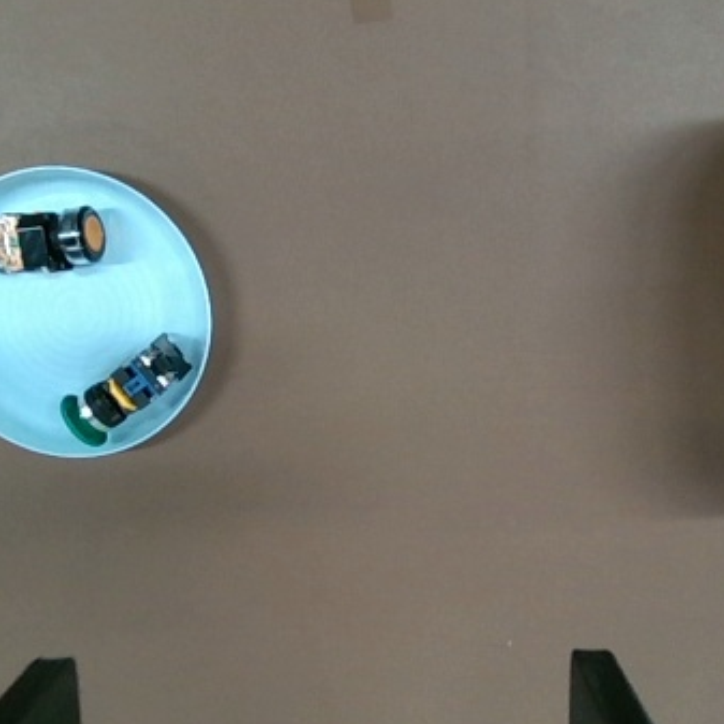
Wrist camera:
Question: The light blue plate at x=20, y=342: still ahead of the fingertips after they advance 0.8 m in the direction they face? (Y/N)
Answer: N.

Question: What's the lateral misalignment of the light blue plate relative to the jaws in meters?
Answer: Maybe 0.226 m to the left.

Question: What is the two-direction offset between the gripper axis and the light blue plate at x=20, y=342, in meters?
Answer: It's 0.226 m to the left and 0.039 m up in the gripper's frame.

